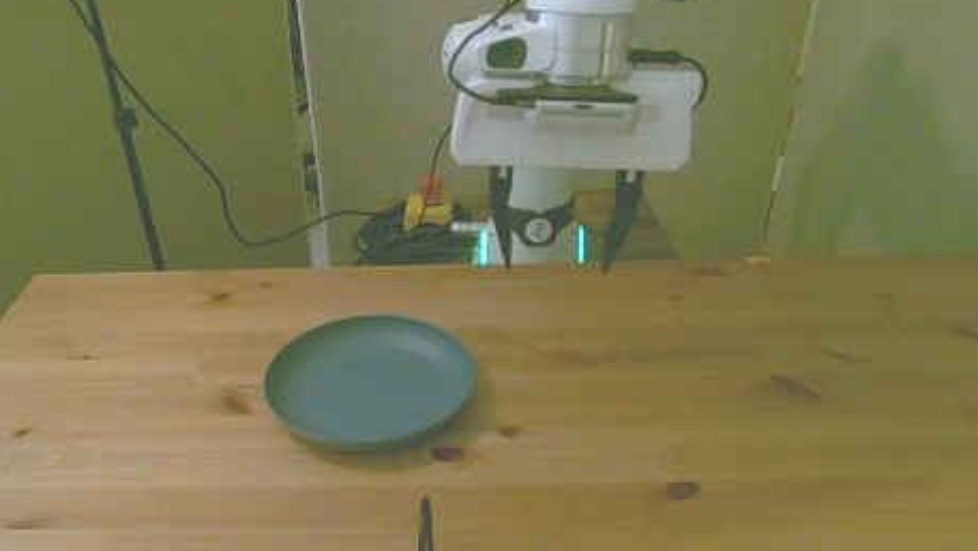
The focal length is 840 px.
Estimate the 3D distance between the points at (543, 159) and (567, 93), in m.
0.060
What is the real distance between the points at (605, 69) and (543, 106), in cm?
6.0
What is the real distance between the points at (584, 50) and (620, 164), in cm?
10.7
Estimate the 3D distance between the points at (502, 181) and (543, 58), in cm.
11.2
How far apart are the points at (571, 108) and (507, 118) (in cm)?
5.3
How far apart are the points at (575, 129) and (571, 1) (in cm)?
10.5
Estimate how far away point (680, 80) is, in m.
0.676
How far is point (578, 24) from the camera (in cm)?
63.3
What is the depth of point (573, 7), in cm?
63.0
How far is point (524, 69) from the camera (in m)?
0.659
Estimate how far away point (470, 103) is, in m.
0.683
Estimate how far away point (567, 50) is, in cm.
64.3
